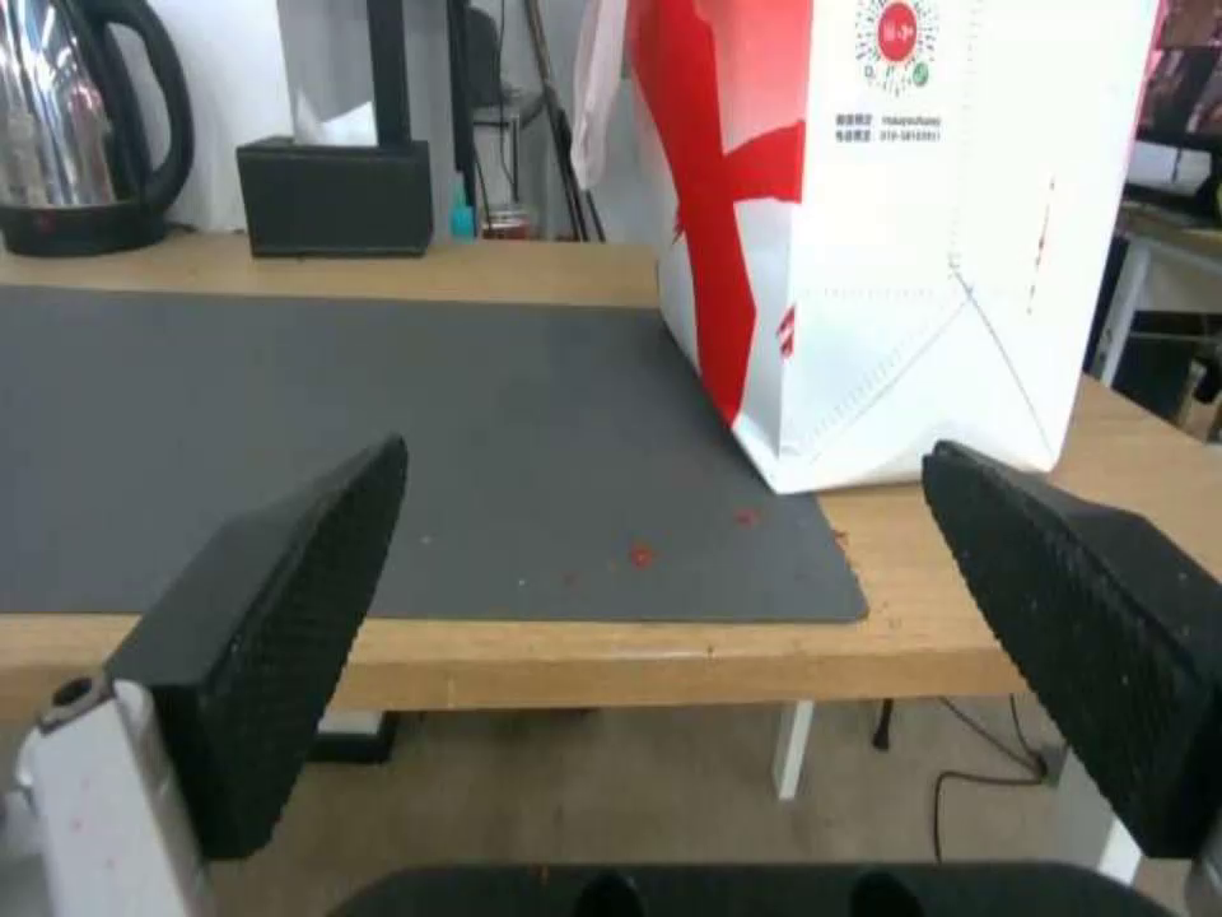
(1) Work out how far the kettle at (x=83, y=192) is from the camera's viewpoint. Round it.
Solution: 0.70 meters
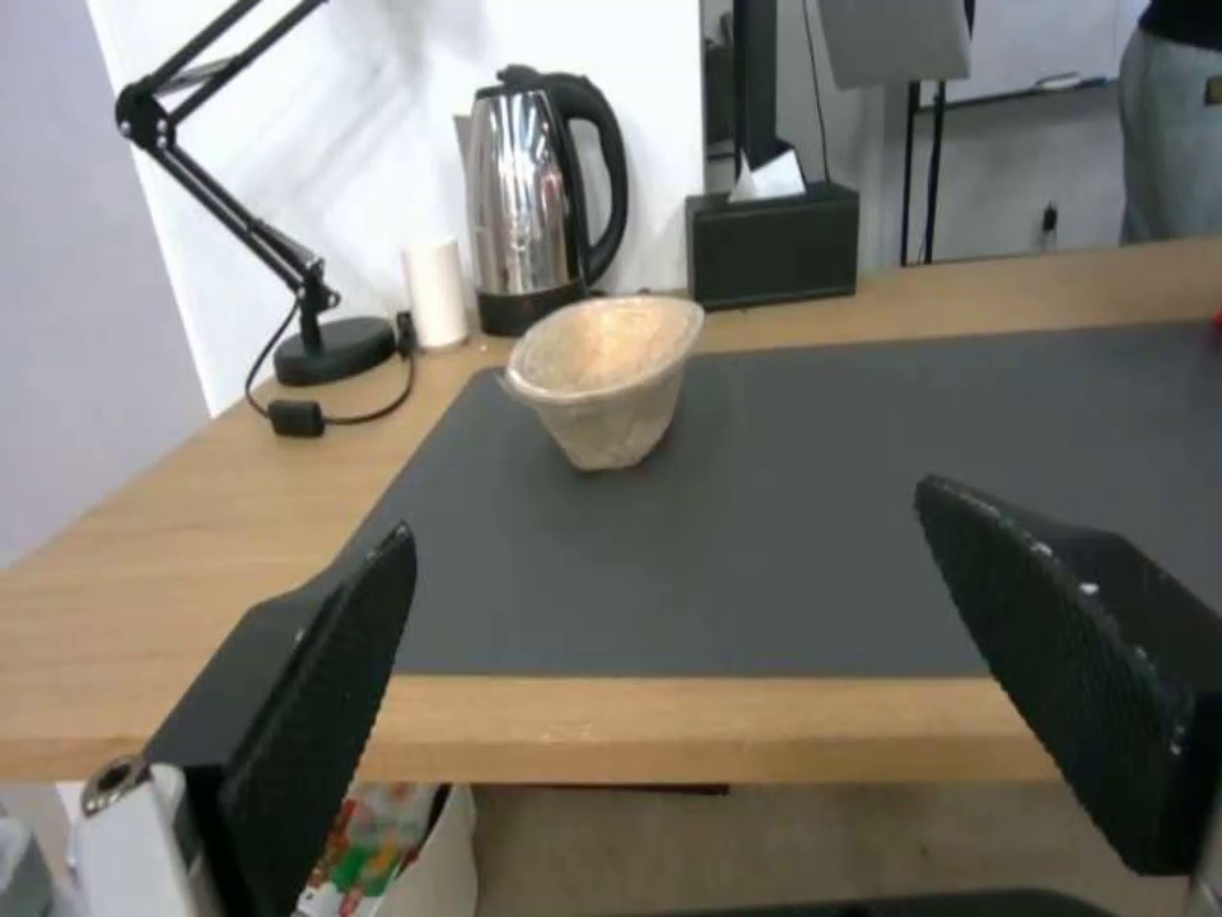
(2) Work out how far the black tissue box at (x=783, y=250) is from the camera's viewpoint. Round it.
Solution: 0.76 meters
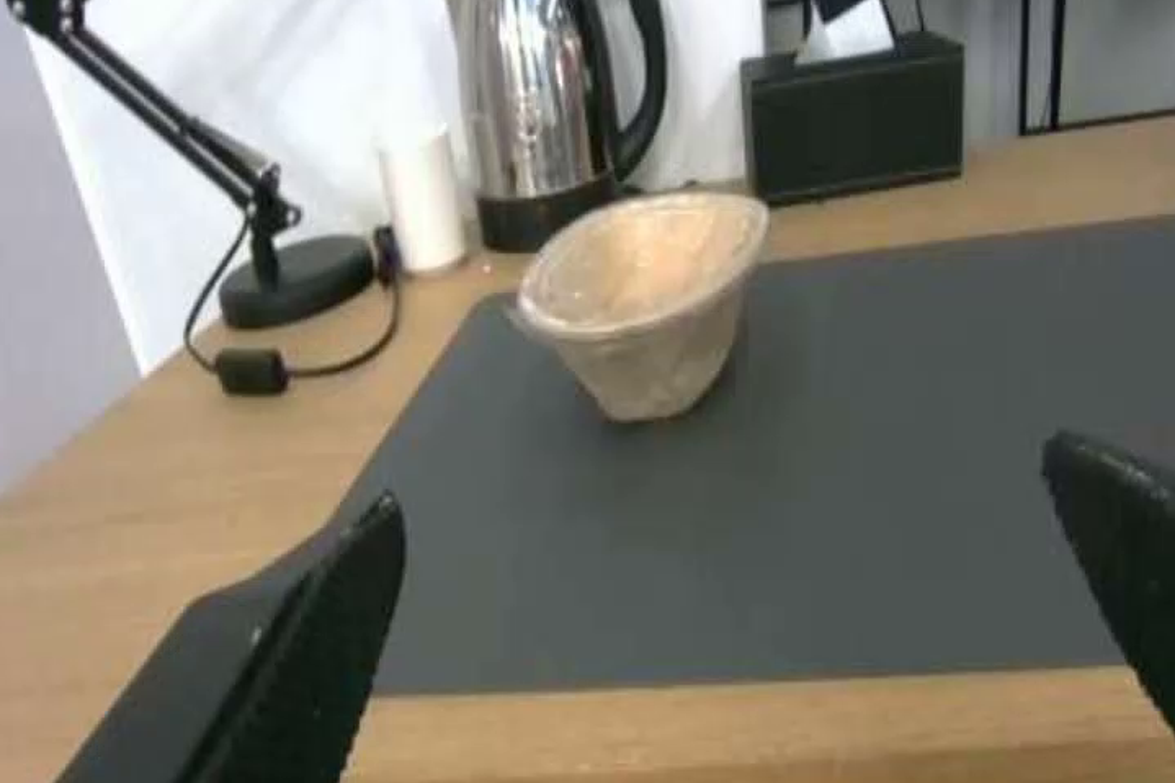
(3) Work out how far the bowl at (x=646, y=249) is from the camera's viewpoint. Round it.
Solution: 0.57 meters
